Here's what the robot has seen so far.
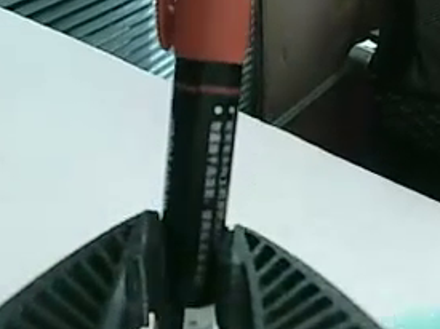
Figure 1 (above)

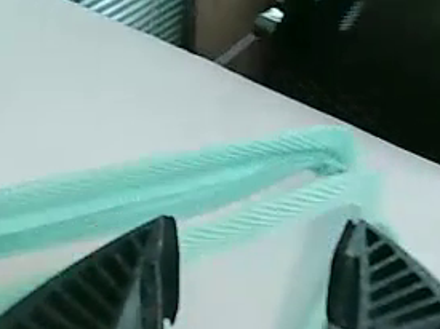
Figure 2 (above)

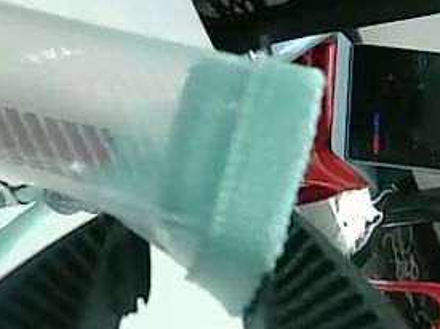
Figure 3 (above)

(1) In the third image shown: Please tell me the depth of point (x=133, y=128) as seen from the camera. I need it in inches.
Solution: 4.6 inches.
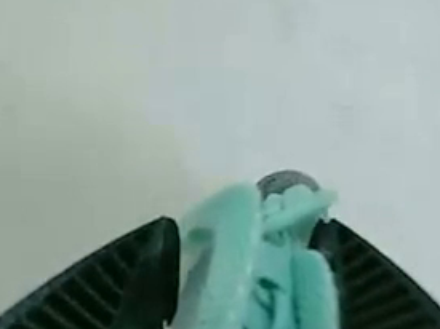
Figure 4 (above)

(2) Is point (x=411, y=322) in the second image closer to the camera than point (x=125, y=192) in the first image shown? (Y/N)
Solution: Y.
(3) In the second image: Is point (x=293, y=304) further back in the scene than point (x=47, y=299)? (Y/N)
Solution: Y.
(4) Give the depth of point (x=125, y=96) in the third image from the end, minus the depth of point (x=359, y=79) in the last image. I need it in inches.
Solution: 9.3 inches.
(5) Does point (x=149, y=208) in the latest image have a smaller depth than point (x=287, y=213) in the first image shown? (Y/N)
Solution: Y.
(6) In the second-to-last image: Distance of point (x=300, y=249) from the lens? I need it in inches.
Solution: 4.7 inches.
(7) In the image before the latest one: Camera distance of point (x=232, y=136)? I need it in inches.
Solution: 4.5 inches.
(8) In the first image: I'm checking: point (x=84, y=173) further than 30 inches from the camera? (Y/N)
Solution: N.
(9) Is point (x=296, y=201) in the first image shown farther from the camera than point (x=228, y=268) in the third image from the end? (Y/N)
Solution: Y.
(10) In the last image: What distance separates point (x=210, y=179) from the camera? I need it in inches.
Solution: 11.6 inches.
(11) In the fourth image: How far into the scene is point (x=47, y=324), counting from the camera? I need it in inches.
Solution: 4.0 inches.
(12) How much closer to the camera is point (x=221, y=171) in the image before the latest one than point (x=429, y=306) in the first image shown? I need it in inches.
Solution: 12.9 inches.
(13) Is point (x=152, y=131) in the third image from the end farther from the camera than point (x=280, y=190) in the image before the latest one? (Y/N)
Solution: Y.
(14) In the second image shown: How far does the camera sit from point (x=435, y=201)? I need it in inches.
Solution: 19.4 inches.
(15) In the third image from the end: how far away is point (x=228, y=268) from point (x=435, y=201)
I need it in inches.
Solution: 6.4 inches.
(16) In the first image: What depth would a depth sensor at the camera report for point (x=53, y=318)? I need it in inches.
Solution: 3.9 inches.
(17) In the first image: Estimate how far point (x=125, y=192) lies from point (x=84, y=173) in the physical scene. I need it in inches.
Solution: 1.4 inches.
